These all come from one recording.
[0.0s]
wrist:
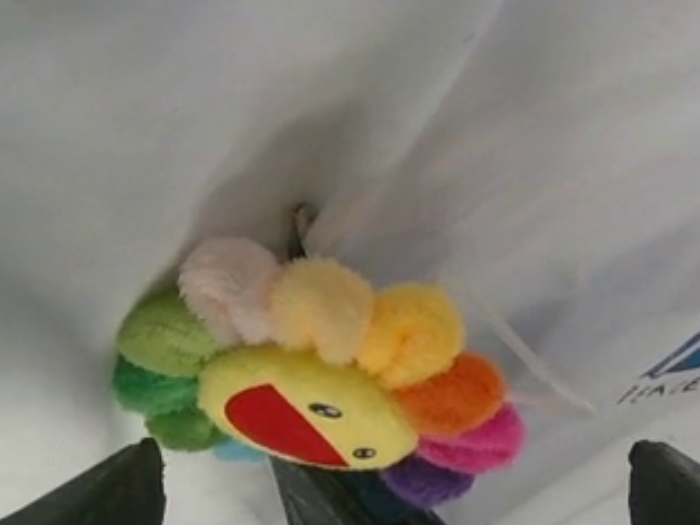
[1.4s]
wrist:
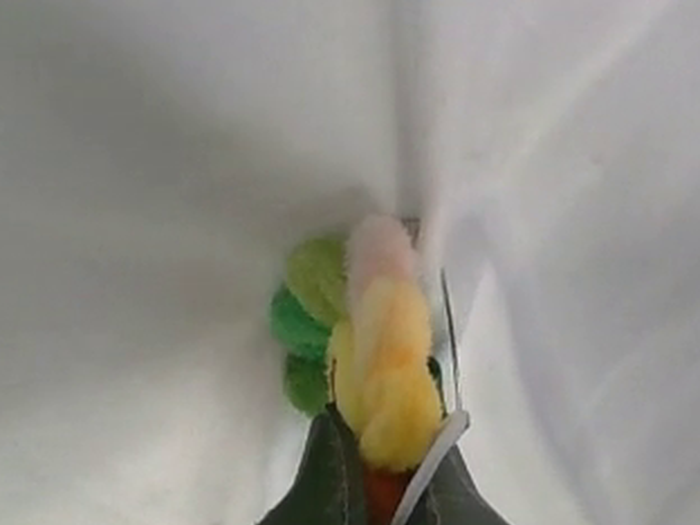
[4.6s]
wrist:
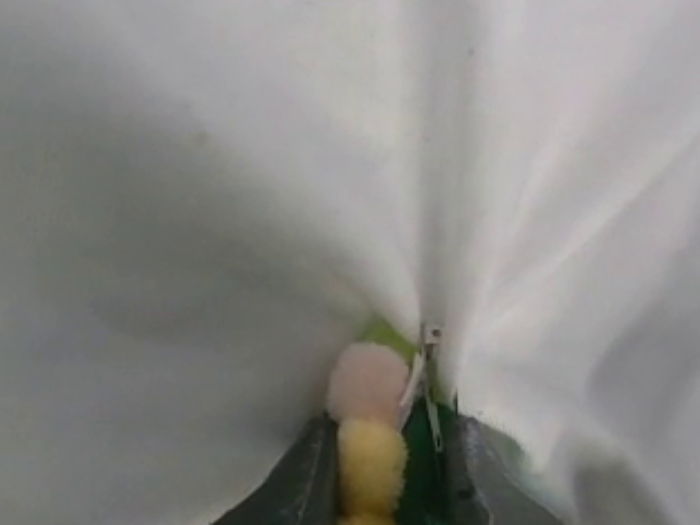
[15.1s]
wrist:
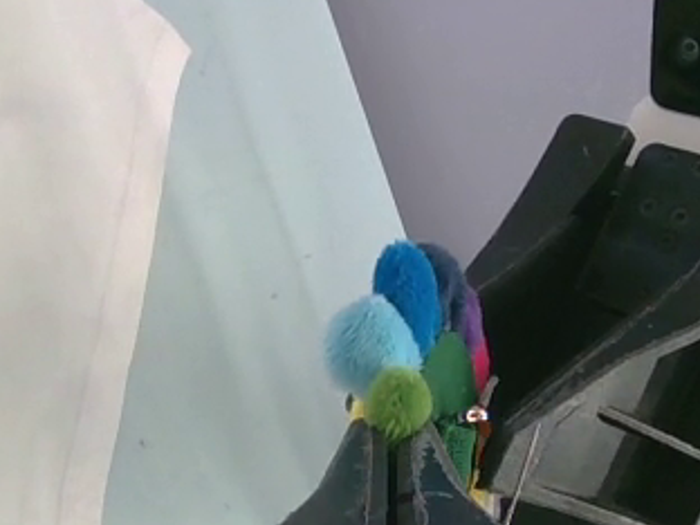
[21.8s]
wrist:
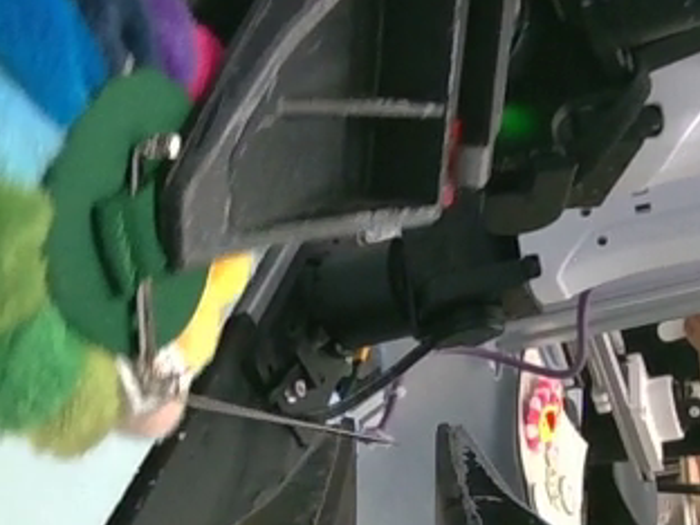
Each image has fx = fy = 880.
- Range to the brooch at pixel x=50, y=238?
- 114 mm
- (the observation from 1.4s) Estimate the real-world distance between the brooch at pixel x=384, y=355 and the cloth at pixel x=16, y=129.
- 57 mm
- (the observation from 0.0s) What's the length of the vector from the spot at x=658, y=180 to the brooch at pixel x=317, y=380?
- 93 mm
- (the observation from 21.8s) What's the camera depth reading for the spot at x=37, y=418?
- 117 mm
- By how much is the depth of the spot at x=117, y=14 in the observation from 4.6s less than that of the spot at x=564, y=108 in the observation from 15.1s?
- 671 mm
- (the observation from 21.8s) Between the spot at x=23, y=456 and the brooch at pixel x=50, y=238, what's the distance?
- 249 mm
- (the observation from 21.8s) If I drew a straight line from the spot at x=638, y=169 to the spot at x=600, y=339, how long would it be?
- 1101 mm
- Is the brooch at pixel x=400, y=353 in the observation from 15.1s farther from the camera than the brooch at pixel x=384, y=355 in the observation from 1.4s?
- yes
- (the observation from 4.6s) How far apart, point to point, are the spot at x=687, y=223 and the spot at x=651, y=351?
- 32 mm
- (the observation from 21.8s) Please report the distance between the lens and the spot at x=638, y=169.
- 342 mm
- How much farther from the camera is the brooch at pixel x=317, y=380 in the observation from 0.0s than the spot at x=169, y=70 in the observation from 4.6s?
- 21 mm
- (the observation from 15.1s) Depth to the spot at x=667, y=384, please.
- 218 mm
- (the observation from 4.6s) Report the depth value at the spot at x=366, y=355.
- 143 mm
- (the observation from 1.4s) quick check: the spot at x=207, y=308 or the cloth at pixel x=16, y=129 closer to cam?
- the cloth at pixel x=16, y=129
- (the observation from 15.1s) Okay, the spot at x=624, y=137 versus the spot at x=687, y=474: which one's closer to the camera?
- the spot at x=687, y=474
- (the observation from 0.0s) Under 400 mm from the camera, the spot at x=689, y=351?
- yes
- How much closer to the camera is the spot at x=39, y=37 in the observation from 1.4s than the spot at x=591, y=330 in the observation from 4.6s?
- 75 mm
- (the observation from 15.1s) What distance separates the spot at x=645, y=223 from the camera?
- 245 mm
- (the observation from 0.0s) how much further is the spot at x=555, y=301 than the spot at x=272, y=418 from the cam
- 62 mm
